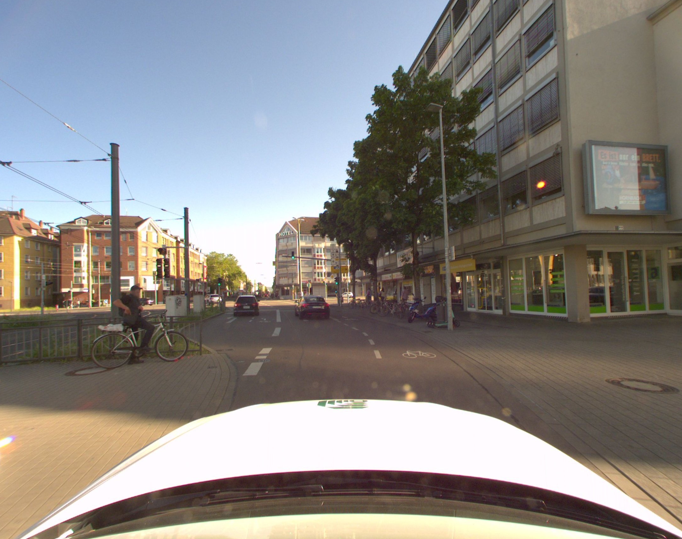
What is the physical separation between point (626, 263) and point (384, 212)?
1159 centimetres

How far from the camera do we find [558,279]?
14.0 m

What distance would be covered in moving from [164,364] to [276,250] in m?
74.8

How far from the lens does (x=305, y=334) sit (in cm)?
1122

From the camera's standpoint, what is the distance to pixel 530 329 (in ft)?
35.2

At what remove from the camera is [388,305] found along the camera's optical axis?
62.0 feet

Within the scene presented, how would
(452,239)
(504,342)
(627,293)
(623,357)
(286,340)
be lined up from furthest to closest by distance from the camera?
(452,239), (627,293), (286,340), (504,342), (623,357)

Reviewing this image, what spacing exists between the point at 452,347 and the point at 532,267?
1075cm

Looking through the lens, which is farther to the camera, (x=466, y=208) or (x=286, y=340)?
(x=466, y=208)

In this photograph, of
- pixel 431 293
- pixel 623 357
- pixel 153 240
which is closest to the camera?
pixel 623 357

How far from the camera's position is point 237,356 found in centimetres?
721

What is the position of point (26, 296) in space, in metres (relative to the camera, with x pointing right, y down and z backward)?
(-65.58, 5.57, -63.23)

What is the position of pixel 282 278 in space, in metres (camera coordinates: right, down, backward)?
(-14.99, 2.42, -78.80)

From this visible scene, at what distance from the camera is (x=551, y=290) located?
13.2 m

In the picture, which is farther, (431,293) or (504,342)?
(431,293)

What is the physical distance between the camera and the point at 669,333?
8.93m

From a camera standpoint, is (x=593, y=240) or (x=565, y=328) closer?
(x=565, y=328)

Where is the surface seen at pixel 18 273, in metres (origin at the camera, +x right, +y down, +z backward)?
(-64.86, 0.77, -61.31)

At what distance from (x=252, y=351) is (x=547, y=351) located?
7.14m

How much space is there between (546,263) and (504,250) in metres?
4.02

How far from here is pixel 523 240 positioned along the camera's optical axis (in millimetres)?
14768

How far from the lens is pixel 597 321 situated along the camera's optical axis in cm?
1170

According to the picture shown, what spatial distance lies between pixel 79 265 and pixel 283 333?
80.3 m
